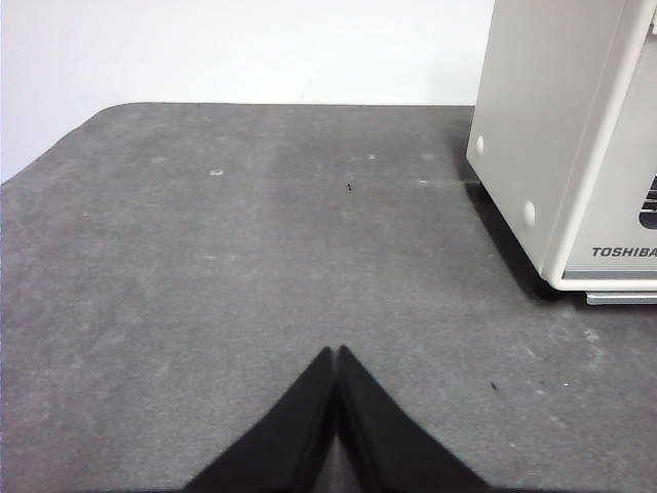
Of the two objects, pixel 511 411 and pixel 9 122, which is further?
pixel 9 122

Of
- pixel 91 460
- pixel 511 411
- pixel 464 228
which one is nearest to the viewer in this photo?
pixel 91 460

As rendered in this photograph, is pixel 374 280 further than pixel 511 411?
Yes

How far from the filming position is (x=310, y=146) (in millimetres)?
572

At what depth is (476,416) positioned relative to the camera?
0.818ft

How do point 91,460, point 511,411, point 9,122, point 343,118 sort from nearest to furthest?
point 91,460 < point 511,411 < point 343,118 < point 9,122

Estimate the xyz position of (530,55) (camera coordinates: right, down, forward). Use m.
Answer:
(0.132, -0.130, 0.318)

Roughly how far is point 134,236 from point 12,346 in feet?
0.430

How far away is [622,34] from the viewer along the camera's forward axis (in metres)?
0.220

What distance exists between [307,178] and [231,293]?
0.199 m

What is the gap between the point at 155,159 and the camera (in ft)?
1.738

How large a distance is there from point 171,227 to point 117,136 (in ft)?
0.852

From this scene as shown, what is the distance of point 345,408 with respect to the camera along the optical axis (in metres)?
0.097

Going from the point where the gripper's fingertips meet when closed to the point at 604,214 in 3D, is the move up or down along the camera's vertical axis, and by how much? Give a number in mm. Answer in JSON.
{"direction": "up", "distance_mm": 49}

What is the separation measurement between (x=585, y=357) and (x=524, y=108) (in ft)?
0.562

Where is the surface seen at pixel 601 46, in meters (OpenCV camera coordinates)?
(0.134, -0.102, 0.237)

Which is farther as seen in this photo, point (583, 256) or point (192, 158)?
point (192, 158)

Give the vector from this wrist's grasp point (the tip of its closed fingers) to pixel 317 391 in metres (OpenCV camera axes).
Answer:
(-0.005, 0.000, -0.029)

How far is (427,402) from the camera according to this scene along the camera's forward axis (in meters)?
0.257

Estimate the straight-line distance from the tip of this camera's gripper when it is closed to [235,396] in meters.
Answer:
0.155

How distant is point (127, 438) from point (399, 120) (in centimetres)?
53.7

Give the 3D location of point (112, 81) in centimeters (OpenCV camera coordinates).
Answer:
(-32.7, -24.1, 68.4)

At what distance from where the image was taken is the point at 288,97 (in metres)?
0.707

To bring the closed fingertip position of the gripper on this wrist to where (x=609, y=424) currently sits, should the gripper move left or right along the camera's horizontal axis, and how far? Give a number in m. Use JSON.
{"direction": "right", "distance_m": 0.142}

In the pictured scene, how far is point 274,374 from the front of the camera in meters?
0.271

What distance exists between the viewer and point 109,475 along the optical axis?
0.220m
